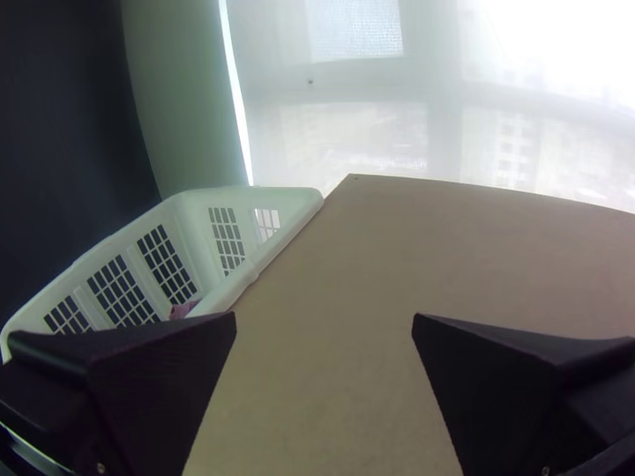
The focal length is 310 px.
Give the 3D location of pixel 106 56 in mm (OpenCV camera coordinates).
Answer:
(-827, -712, 814)

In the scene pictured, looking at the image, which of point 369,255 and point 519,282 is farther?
point 369,255

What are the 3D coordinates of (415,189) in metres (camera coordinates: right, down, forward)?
(0.174, -0.087, 0.516)

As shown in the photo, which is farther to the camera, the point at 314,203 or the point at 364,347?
the point at 314,203

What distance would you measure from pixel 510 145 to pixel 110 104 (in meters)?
1.325

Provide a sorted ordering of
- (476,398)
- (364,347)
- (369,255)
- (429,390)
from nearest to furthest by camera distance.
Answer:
(476,398) < (429,390) < (364,347) < (369,255)

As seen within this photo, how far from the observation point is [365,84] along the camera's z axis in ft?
2.115

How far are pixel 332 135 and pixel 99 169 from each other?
89.5cm

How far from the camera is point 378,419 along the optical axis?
184 millimetres

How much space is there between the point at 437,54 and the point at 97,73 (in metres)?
1.158

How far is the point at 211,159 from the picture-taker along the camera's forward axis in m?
0.979

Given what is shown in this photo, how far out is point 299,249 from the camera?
38.9 cm

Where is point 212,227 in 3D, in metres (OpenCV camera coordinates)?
(-0.241, -0.024, 0.673)

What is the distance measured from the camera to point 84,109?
808mm

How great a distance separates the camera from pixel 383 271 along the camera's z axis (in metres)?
0.329

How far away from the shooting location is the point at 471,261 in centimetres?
32.2

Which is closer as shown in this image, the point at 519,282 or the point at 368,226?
the point at 519,282

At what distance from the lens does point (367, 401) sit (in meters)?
0.198

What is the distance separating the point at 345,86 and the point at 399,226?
0.434m

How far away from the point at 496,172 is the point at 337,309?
1.837 feet

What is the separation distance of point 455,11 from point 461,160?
354 mm

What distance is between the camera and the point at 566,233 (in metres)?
0.338

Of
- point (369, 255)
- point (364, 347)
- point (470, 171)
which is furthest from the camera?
point (470, 171)
